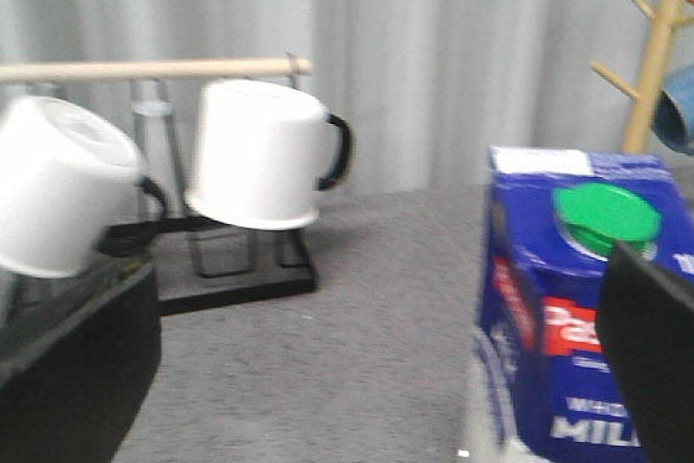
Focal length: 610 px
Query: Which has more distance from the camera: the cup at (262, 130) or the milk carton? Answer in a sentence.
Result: Looking at the milk carton and the cup at (262, 130), the one further back is the cup.
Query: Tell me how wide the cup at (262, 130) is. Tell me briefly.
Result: The cup at (262, 130) measures 0.123 m across.
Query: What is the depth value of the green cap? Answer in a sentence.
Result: From where the picture was taken, the green cap is about 0.217 m away.
